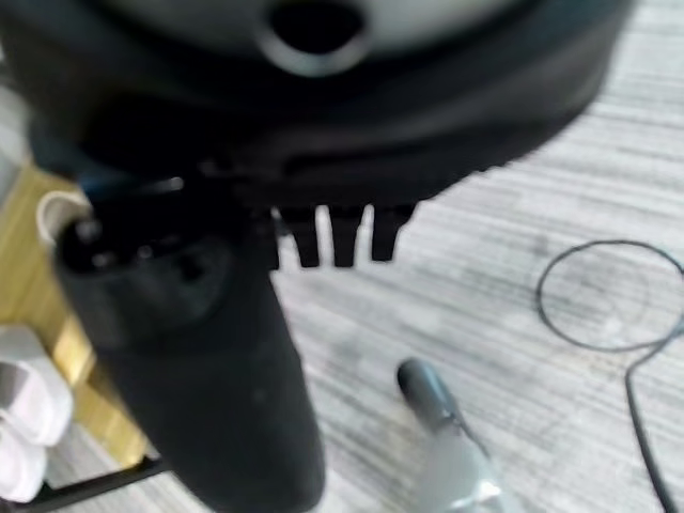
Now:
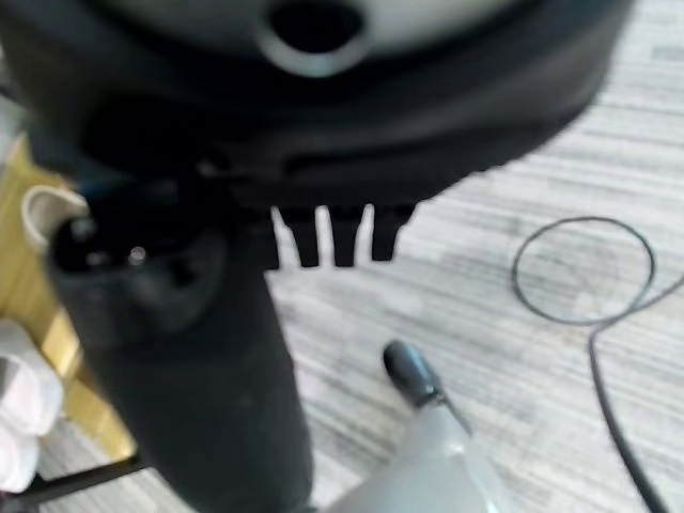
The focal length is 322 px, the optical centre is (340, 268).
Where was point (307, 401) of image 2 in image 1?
[317, 415]
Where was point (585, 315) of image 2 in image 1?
[613, 342]
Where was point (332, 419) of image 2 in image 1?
[343, 436]
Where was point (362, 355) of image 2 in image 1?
[376, 371]
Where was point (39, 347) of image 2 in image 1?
[50, 354]
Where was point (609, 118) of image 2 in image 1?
[645, 135]
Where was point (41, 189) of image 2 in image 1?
[55, 195]
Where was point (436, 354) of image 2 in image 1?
[454, 374]
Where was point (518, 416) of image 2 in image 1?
[539, 444]
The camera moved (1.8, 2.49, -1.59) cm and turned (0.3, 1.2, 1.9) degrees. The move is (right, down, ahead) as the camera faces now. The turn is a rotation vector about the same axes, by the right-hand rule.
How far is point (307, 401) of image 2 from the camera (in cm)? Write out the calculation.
Same point in image 1: (317, 415)
Lens distortion: small
Without the rotation = (317, 415) rotated by (-0.3, -1.2, -1.9) degrees = (315, 418)
Disparity in y = 418 - 401 = 17 px
Pixels from centre = 418 - 268 = 150 px
Depth = (focal length * move down - pixels from centre * move ahead) / disparity = (322 * 2.49 - 150 * (-1.59)) / 17 = (801.78 - (-238.5)) / 17 = 1040.28 / 17 = 61.2 cm
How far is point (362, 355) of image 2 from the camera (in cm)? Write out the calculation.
Same point in image 1: (376, 371)
Lens distortion: small
Without the rotation = (376, 371) rotated by (-0.3, -1.2, -1.9) degrees = (373, 371)
Disparity in y = 371 - 355 = 16 px
Pixels from centre = 371 - 268 = 103 px
Depth = (focal length * move down - pixels from centre * move ahead) / disparity = (322 * 2.49 - 103 * (-1.59)) / 16 = (801.78 - (-163.77)) / 16 = 965.55 / 16 = 60.3 cm
